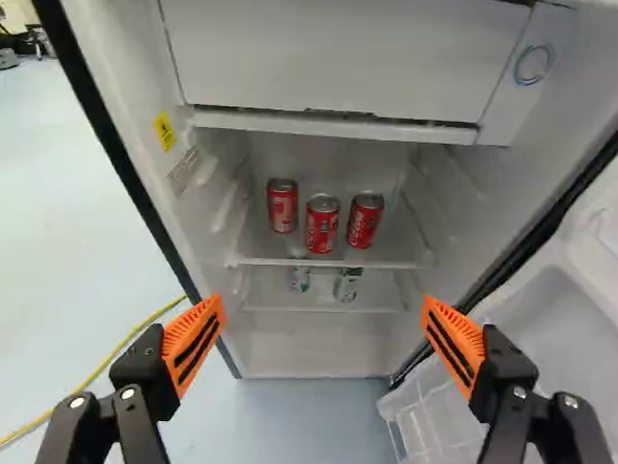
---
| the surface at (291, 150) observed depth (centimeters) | 60.4 |
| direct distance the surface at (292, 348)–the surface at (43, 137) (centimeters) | 204.3 |
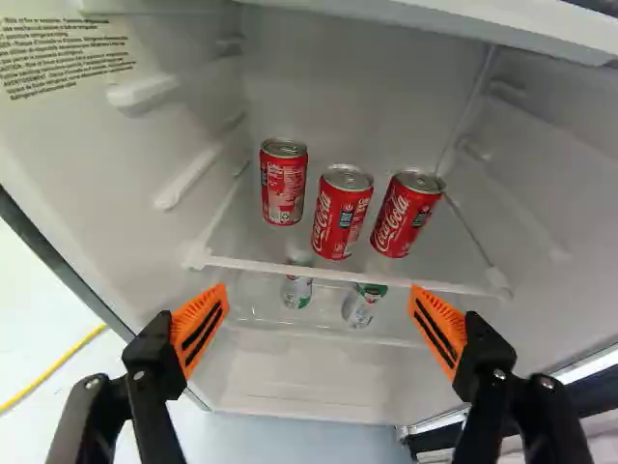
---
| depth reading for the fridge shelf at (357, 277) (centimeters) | 27.9 |
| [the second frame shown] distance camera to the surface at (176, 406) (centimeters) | 46.1 |
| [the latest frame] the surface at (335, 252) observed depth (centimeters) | 28.0 |
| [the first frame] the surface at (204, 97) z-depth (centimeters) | 27.9 |
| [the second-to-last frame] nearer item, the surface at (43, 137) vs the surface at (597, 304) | surface at (597, 304) |
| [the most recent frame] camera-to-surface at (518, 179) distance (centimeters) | 28.8 |
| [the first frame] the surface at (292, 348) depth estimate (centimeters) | 69.7 |
